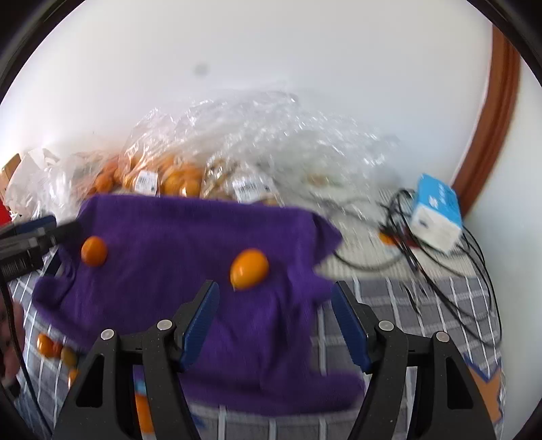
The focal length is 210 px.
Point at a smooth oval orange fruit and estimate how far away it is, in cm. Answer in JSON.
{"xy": [249, 269], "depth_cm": 19.2}
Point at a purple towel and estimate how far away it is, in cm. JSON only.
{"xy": [166, 245], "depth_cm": 23.0}
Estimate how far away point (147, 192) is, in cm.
28.2
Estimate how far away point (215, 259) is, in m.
0.224
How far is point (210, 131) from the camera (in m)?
0.292
